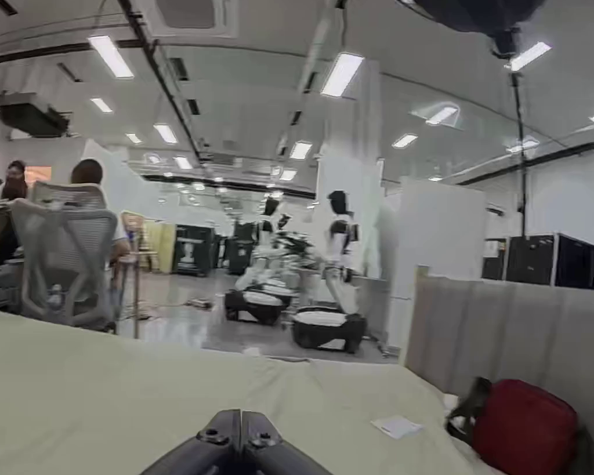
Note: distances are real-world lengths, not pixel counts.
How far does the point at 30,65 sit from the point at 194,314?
656.7 centimetres

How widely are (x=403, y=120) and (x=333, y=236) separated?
15.844 feet

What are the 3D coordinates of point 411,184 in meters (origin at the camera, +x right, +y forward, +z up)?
(1.145, 3.175, 0.532)

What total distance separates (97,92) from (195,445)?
8351 mm

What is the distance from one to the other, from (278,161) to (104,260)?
6.743m

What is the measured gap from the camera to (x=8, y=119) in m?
4.812

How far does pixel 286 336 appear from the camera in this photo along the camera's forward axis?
3.362 metres

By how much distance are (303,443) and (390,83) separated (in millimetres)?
7158

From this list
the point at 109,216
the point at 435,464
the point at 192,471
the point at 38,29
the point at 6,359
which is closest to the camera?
the point at 192,471

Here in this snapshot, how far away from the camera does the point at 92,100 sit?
6273 mm

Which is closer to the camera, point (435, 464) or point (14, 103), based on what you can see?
point (435, 464)

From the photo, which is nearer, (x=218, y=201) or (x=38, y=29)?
(x=38, y=29)

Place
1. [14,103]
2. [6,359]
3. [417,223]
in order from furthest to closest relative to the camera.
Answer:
[14,103], [417,223], [6,359]

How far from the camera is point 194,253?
6839 mm

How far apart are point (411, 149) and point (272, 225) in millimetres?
4516

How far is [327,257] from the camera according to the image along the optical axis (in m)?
3.058

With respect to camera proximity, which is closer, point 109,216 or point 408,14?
point 109,216

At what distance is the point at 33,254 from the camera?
115.3 centimetres

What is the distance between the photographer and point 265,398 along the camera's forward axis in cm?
72.3

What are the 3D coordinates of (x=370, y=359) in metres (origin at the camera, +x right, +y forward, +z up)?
(0.699, 2.842, -1.089)

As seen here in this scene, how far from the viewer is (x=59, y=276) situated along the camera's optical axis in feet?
3.990

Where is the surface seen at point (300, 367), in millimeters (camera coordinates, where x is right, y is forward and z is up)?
(18, 998, -411)

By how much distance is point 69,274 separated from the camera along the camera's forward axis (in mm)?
1235
